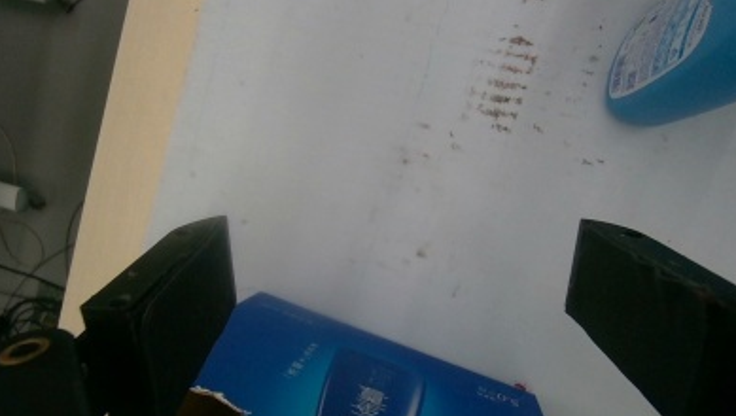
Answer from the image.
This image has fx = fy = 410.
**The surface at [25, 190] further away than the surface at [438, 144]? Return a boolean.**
true

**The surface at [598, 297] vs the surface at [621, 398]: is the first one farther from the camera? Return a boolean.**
false

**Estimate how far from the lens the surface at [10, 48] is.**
116.4 cm

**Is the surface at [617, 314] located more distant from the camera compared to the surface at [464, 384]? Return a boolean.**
false

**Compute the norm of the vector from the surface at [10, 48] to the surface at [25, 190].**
41.7 cm

